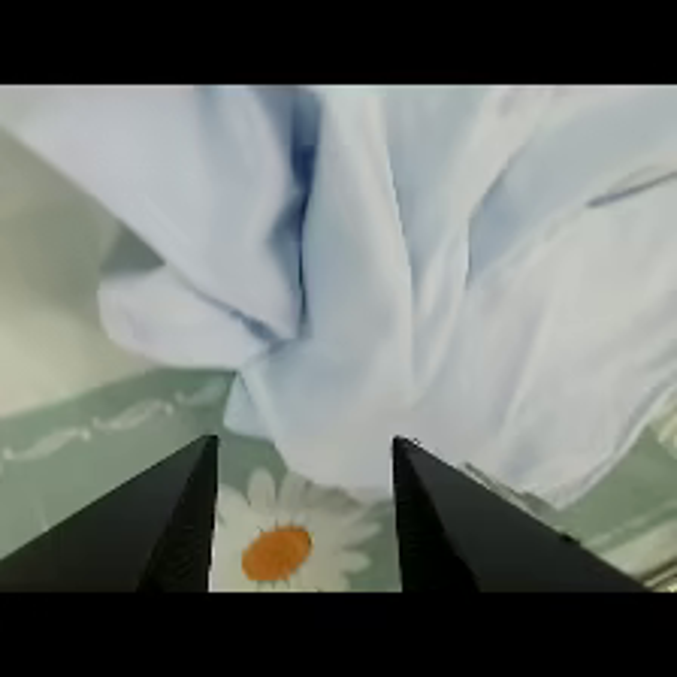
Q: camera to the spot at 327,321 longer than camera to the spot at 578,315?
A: No
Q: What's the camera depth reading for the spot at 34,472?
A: 28.4 centimetres
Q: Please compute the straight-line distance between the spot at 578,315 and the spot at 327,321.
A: 15.0 centimetres
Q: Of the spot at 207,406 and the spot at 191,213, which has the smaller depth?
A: The spot at 191,213
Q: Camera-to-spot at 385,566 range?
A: 40.4 centimetres
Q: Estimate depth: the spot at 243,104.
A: 25.6 centimetres
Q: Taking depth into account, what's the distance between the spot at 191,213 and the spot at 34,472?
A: 11.9 centimetres
